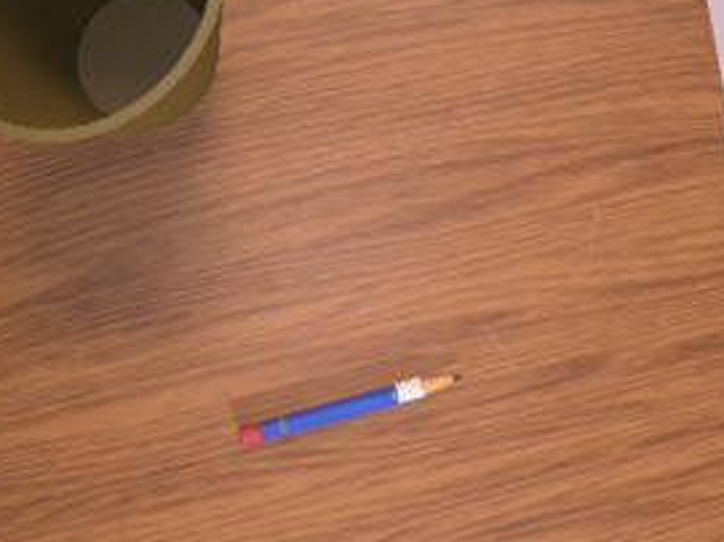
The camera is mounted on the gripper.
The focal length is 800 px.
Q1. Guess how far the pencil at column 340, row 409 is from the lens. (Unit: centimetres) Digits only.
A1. 29.0

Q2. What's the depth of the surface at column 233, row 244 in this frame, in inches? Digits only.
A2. 11.4

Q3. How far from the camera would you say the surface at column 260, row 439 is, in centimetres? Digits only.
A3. 28.9

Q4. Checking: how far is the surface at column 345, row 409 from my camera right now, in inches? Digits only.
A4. 11.4

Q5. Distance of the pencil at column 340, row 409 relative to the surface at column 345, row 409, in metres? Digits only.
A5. 0.002

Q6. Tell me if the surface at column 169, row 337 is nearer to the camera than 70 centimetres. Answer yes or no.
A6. yes

